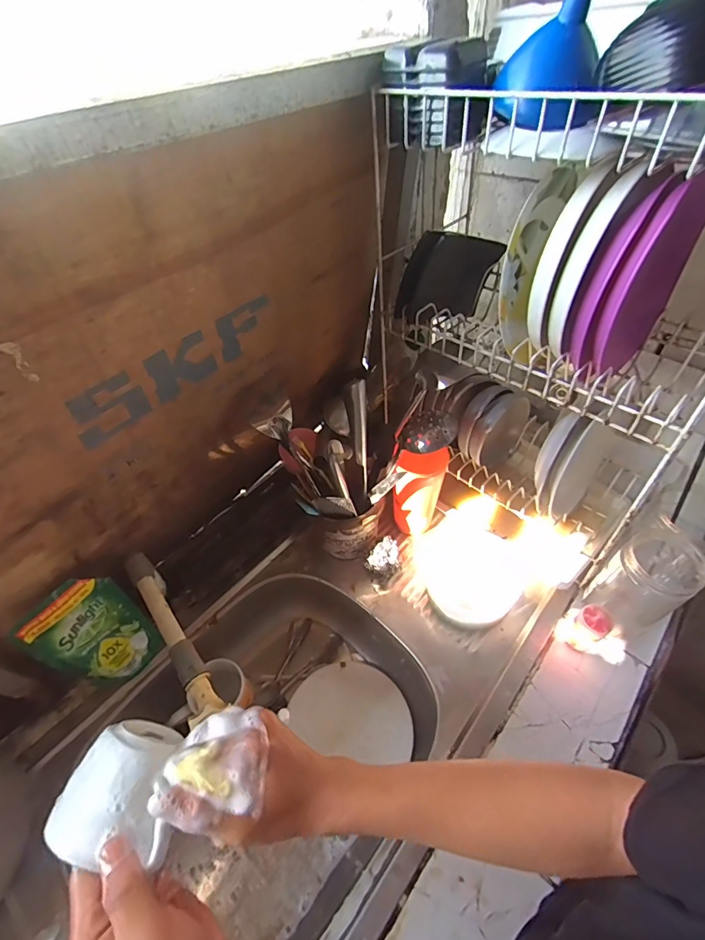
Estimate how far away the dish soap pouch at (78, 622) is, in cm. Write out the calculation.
Edges: (53, 592), (134, 677)
Actual span ~ 15.9 cm
Span in pixels = sqrt((134 - 53)**2 + (677 - 592)**2) = 117 px
Focal length ~ 420 px
Distance = focal length * actual span / span in pixels = 420 * 15.9 / 117 = 57.1 cm
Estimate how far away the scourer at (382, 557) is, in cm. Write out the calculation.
Edges: (397, 544), (371, 577)
Actual span ~ 7.2 cm
Span in pixels = sqrt((397 - 371)**2 + (577 - 544)**2) = 42 px
Distance = focal length * actual span / span in pixels = 420 * 7.2 / 42 = 72.0 cm
